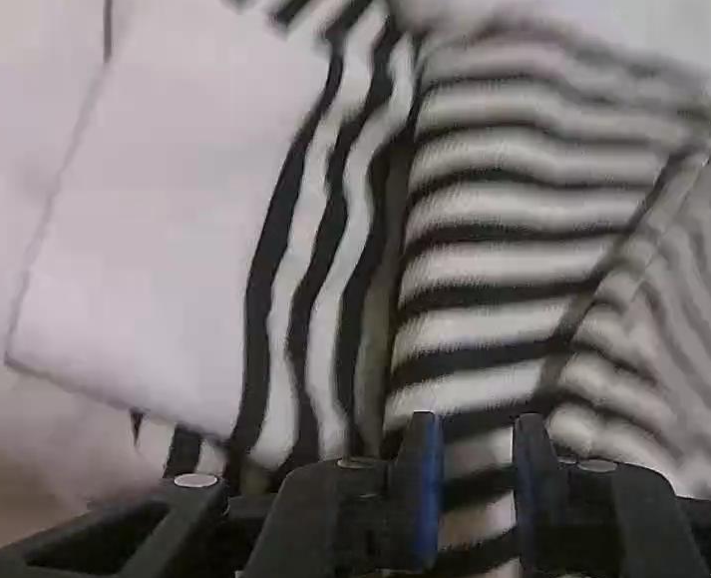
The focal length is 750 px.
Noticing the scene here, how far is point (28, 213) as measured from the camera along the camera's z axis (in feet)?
0.521

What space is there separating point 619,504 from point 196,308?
0.113 metres

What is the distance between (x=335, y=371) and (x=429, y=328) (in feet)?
0.090

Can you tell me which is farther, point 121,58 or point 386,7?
point 386,7

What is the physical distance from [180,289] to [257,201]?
3.0 cm

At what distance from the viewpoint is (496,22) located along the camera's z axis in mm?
210

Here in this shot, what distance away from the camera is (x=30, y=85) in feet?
0.538

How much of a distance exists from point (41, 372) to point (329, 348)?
7.1 centimetres

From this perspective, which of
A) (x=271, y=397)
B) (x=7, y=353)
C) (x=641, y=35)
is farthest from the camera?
(x=641, y=35)

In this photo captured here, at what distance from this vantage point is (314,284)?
0.616 feet

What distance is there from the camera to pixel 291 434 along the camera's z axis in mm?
175

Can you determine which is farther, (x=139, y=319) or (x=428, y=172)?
(x=428, y=172)

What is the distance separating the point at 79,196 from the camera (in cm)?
16.6

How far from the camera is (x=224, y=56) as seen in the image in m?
0.187

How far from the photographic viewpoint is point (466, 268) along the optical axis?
0.180 m

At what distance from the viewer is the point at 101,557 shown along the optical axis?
8.4 cm

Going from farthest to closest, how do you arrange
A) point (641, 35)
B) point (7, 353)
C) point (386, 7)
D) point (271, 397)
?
point (641, 35) → point (386, 7) → point (271, 397) → point (7, 353)

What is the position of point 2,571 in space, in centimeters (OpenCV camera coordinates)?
(-4.0, 3.1, 7.2)

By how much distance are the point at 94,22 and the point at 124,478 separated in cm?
11.1

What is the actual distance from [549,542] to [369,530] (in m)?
0.025

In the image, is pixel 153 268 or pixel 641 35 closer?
pixel 153 268

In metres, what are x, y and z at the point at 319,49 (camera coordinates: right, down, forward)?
(-0.011, -0.066, 0.200)

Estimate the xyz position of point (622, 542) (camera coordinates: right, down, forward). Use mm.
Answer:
(30, 29, 78)
